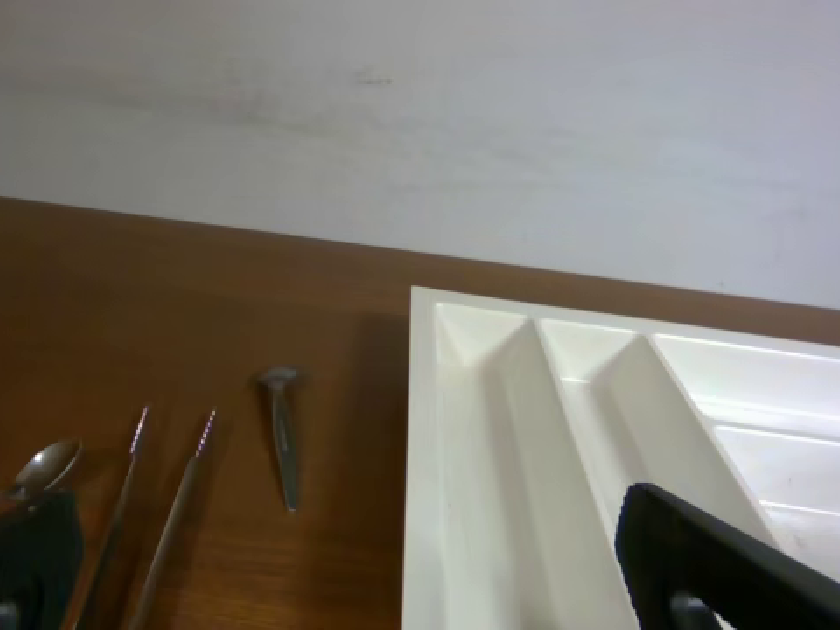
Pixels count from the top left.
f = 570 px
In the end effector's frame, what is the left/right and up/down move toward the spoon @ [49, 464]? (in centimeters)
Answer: 16.5 cm left / 13.5 cm down
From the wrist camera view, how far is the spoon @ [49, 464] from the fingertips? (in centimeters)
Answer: 27.2 cm
